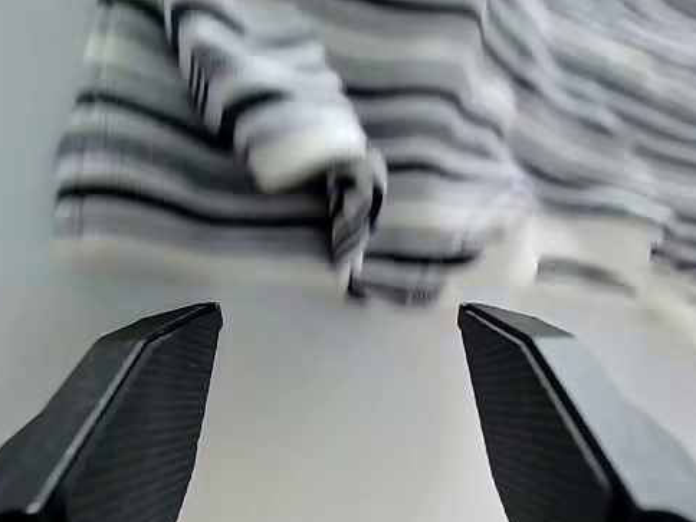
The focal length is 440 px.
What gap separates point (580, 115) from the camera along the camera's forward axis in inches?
6.47

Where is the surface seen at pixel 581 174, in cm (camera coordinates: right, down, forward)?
(8.5, -3.1, 16.2)

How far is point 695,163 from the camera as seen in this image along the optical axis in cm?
17.7

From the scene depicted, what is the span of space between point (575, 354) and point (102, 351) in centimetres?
7.5

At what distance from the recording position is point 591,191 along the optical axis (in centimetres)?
16.2

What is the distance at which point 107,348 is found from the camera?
0.228 ft

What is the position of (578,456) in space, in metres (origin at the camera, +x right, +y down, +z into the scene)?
(0.030, 0.025, 0.055)

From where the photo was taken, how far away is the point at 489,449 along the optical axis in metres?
0.084

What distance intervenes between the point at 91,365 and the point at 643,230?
18.3cm

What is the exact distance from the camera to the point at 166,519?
0.072 m

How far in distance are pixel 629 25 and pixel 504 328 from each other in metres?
0.170

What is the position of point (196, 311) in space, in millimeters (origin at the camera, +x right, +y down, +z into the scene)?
(-31, 11, 90)

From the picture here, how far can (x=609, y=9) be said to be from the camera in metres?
0.177

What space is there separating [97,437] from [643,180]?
19.5cm

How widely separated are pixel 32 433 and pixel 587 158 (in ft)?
0.585

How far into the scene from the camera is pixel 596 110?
0.547 ft

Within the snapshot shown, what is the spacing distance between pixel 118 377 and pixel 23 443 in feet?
0.044

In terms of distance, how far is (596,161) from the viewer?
164 mm
